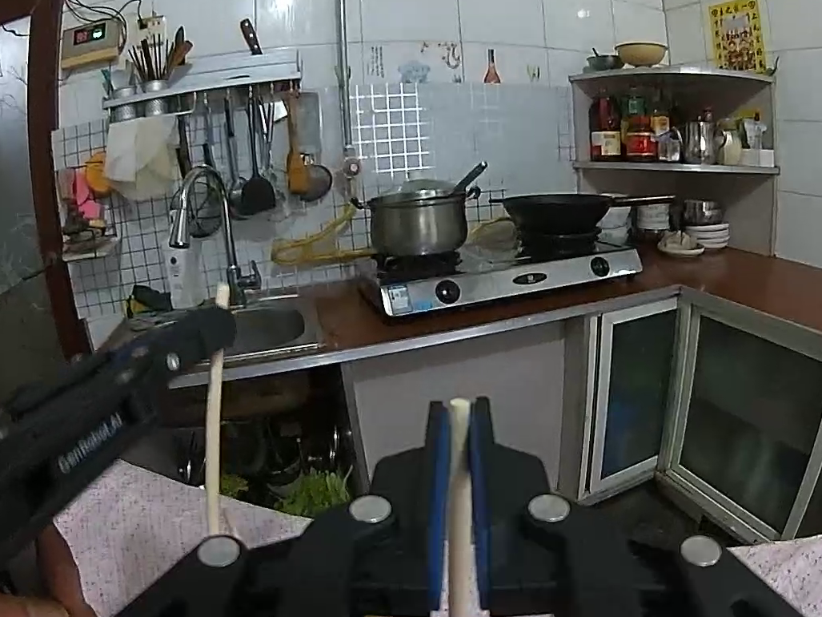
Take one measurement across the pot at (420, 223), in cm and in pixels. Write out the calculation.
Physical span ~ 15.7 cm
Opposite edges: (415, 190), (421, 256)
Span in the image = sqrt((421 - 415)**2 + (256 - 190)**2) = 66 px
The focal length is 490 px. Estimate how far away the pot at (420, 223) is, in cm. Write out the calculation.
Distance from the camera = focal length * physical span / span in the image = 490 * 15.7 / 66 = 116.6 cm
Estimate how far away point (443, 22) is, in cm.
145.7
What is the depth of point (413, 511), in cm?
8.4
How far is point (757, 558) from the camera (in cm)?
36.1
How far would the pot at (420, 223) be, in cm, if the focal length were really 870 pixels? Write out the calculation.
Distance from the camera = focal length * physical span / span in the image = 870 * 15.7 / 66 = 207.0 cm
